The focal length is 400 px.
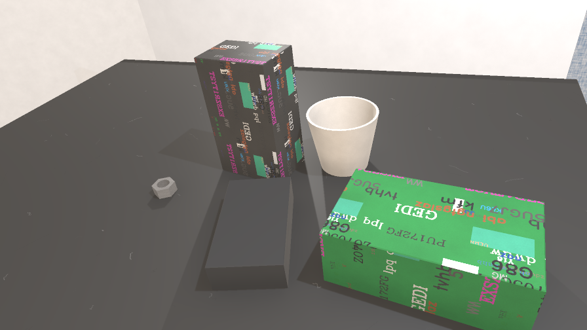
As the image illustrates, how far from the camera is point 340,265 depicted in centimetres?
35.6

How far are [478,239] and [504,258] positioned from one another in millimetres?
23

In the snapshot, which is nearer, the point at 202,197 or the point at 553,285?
the point at 553,285

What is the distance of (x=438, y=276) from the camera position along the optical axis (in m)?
0.31

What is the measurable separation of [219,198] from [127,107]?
0.37 metres

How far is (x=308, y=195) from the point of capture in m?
0.49

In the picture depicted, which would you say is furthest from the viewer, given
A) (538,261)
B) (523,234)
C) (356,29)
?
(356,29)

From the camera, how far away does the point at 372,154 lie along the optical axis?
1.780 feet

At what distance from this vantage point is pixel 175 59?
1087 mm

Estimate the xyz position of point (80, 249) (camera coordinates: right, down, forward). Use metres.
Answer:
(-0.241, 0.095, 0.452)

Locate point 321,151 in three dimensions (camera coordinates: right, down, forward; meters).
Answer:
(0.034, -0.017, 0.496)

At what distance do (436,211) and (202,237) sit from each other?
25.0 centimetres

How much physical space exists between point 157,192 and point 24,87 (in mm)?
2243

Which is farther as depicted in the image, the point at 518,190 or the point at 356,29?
the point at 356,29

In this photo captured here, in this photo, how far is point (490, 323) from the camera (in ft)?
1.04

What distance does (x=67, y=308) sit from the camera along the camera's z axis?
38.6 cm

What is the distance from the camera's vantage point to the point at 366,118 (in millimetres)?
516

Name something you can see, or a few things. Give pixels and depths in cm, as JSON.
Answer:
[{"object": "cup", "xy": [344, 143], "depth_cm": 46.8}, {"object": "box", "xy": [253, 236], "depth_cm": 39.2}, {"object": "nut", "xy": [164, 187], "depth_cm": 50.8}]
